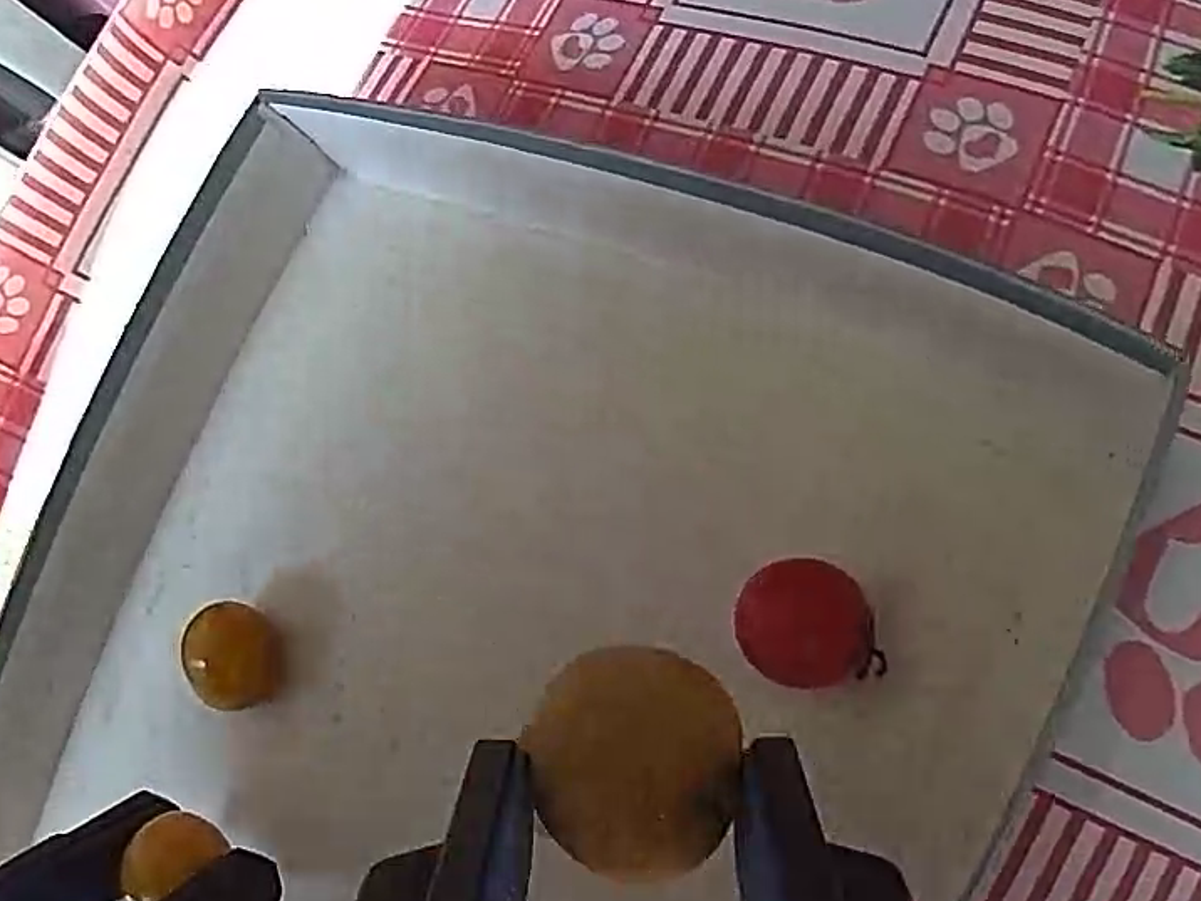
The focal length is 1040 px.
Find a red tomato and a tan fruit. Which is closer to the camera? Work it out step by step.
Red tomato: pixel (805, 630), depth ≈ 16.3 cm
Tan fruit: pixel (629, 744), depth ≈ 10.9 cm
Depths: 10.9 < 16.3
Closer: tan fruit
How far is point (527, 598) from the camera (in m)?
0.20
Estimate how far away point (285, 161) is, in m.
0.24
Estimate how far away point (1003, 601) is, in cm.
16.8
